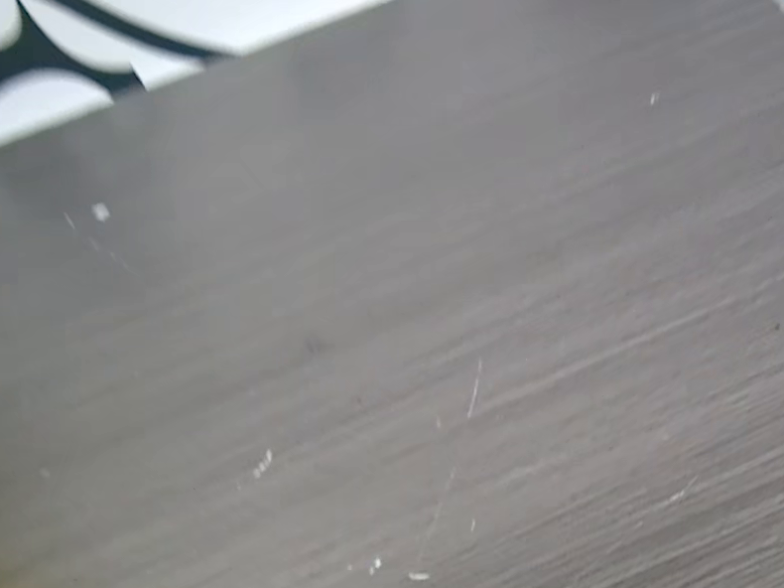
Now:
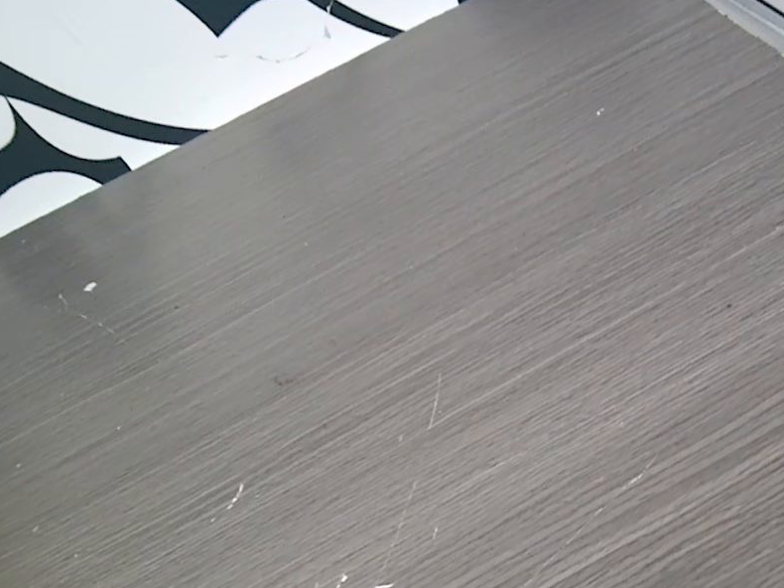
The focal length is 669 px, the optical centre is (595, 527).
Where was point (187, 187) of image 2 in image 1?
[206, 116]
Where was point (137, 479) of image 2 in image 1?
[157, 432]
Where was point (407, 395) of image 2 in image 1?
[446, 379]
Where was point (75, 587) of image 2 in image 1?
[91, 541]
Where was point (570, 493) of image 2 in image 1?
[611, 502]
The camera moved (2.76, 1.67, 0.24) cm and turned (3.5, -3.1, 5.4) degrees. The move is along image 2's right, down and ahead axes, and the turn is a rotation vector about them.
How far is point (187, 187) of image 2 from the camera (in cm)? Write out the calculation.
Same point in image 1: (206, 116)
Lens distortion: small, but non-square pixels can throw off triangulation
Estimated depth ≈ 40.7 cm
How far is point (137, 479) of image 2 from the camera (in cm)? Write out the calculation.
Same point in image 1: (157, 432)
Lens distortion: small
Corrected for the turn = (157, 432) rotated by (-3.5, 3.1, -5.4) degrees = (204, 514)
Disparity in x = 204 - 137 = 67 px
Pixels from centre = 204 - 595 = -391 px
Depth = (focal length · move right - pixels from centre · move ahead) / disparity = (669 · 2.76 - (-391) · 0.24) / 67 = (1846.44 - (-93.84)) / 67 = 1940.28 / 67 = 29.0 cm
